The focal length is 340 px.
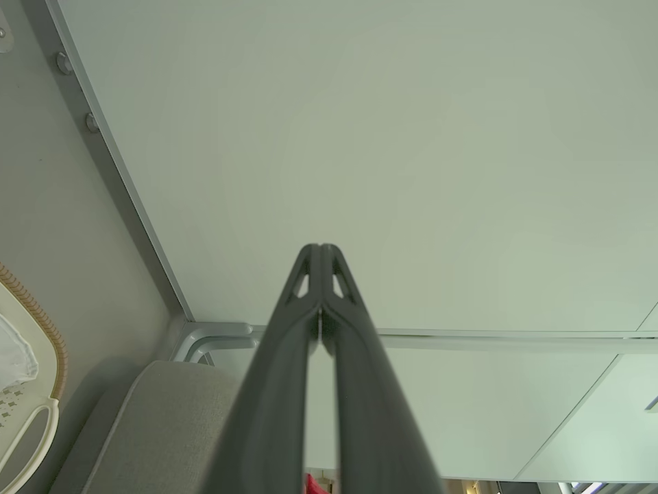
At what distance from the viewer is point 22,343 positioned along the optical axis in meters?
0.38

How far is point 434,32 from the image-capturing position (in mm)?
451

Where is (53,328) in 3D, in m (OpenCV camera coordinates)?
(-0.335, 0.100, 0.383)

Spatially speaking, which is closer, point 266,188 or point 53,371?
point 53,371

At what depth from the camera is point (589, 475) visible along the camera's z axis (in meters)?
1.22

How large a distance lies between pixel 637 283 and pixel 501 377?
1.262ft

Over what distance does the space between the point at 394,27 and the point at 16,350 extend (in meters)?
0.65

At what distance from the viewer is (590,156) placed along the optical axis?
537 millimetres

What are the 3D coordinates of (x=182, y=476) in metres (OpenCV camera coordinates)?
(-0.221, 0.348, 0.494)

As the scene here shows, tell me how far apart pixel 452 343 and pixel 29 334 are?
83.1cm

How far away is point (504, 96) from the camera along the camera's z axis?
493 millimetres

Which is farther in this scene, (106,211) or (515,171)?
(106,211)

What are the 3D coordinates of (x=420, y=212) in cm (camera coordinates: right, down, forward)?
(17.2, -6.6, 63.6)

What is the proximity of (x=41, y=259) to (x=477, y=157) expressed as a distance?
0.74m

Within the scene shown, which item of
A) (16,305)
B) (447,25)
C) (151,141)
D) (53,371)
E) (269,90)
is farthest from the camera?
(151,141)

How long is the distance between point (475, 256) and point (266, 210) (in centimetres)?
42.9

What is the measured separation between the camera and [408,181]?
23.49 inches

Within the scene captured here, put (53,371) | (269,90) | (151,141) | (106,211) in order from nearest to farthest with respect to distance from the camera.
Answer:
1. (53,371)
2. (269,90)
3. (151,141)
4. (106,211)

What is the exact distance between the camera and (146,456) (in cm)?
51.2

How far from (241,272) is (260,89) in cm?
40.9

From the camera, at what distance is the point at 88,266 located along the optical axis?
617mm

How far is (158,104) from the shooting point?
531 millimetres

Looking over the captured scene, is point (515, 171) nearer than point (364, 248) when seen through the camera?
Yes
